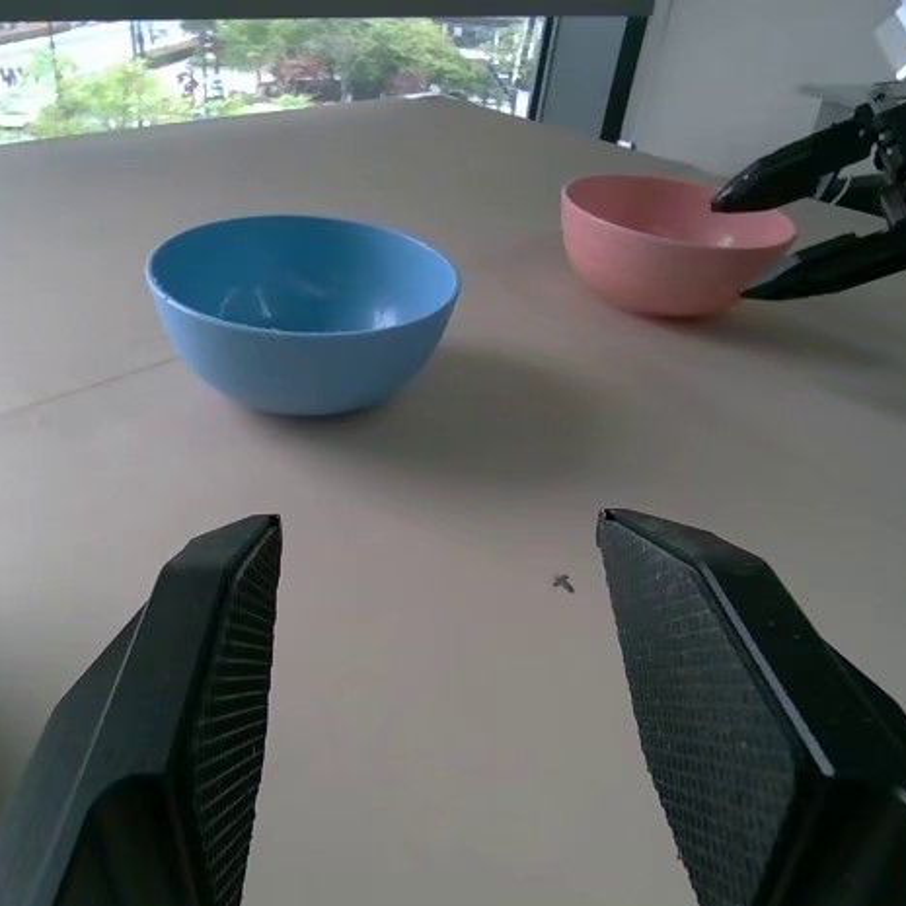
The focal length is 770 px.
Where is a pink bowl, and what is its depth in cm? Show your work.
Pixel: (647, 242)
Endpoints: (564, 232), (770, 264)
Size in pixels = √((770 − 564)² + (264 − 232)²) = 208 px
Physical size ≈ 11.0 cm
Distance from the camera = focal length × physical size ÷ size in pixels = 770 × 11.0 ÷ 208 = 40.7 cm
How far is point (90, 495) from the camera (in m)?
0.284
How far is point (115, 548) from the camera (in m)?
0.262
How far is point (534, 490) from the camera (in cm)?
30.1
